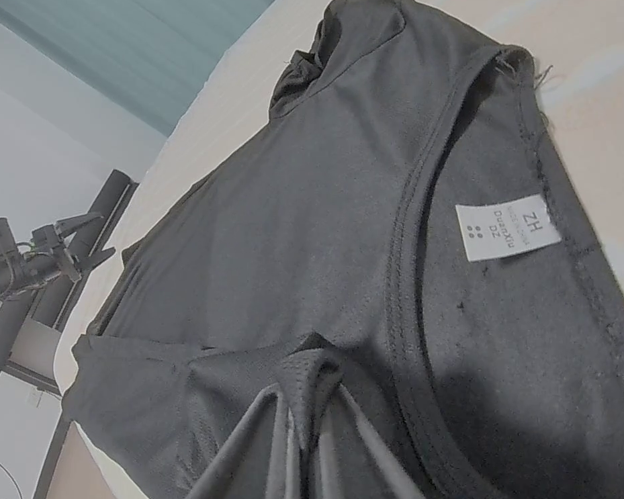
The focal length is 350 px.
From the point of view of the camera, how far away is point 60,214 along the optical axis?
1989 mm

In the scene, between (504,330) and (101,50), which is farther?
(101,50)

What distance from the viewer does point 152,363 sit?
0.264m

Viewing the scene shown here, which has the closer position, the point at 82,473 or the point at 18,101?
the point at 82,473

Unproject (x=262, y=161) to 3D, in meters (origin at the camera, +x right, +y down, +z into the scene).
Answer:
(-0.043, -0.077, 0.299)

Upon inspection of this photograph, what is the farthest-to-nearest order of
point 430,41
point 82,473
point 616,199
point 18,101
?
point 18,101 > point 82,473 > point 430,41 > point 616,199

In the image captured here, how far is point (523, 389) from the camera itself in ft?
0.273

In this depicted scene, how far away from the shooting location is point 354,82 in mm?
239

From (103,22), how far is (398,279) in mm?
2383

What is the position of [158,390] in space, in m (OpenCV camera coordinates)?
(-0.111, 0.106, 0.236)

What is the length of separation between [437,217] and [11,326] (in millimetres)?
2559

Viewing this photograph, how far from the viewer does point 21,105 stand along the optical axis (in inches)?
68.44

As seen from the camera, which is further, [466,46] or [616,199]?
[466,46]

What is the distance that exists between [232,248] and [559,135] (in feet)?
0.724

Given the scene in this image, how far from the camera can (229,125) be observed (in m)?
0.502

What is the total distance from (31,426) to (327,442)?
281.7cm

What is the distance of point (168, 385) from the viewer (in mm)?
229

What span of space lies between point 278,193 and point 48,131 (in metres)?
2.499

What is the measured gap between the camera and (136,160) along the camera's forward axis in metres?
2.281

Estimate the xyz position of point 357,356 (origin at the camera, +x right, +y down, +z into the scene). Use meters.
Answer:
(0.017, 0.041, 0.131)

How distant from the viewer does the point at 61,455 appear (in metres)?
1.868

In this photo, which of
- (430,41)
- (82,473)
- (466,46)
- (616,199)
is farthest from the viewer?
(82,473)

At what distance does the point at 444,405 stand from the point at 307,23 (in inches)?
22.07
